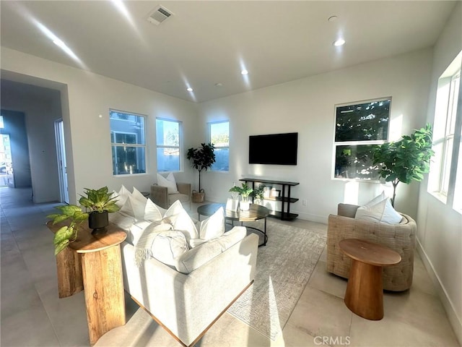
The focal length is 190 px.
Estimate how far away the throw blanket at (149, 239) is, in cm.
142.9
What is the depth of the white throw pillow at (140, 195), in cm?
229.2
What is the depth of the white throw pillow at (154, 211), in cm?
188.5
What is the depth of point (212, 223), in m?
1.67
